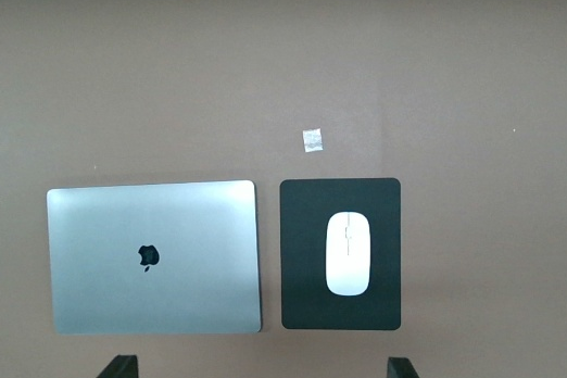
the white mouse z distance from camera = 573 mm
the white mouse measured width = 59 mm
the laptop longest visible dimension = 304 mm
